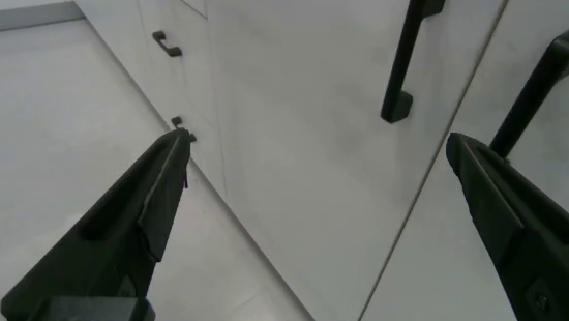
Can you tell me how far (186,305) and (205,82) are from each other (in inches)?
18.64

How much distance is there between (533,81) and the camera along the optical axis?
0.169 metres

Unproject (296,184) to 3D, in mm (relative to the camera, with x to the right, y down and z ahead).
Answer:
(16, 33, 471)

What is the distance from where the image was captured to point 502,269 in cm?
9.1

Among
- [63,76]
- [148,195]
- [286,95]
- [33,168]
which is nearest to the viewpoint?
[148,195]

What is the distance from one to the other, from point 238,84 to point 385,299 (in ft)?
1.145

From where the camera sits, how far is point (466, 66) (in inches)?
8.45

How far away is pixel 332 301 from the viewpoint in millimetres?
517

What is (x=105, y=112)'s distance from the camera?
3.920 ft

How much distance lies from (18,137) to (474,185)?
4.438 feet

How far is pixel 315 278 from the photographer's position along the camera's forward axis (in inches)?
21.23

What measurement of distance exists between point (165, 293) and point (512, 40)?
0.777m

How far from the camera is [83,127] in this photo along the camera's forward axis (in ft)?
3.723

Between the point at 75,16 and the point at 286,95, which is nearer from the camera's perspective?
the point at 286,95

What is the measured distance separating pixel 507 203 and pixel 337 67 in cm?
24.7

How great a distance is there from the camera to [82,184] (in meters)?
0.965

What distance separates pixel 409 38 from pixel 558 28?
7.9cm

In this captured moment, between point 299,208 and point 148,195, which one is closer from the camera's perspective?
point 148,195

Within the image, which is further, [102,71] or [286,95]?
[102,71]

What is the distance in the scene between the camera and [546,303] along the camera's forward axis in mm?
73

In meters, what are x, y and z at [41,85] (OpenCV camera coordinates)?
(-0.925, -0.287, 1.298)

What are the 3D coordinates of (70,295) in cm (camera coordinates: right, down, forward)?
(-4.0, 2.5, 6.5)

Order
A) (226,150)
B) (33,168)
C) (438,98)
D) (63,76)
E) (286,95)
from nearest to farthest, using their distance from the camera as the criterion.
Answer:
(438,98), (286,95), (226,150), (33,168), (63,76)
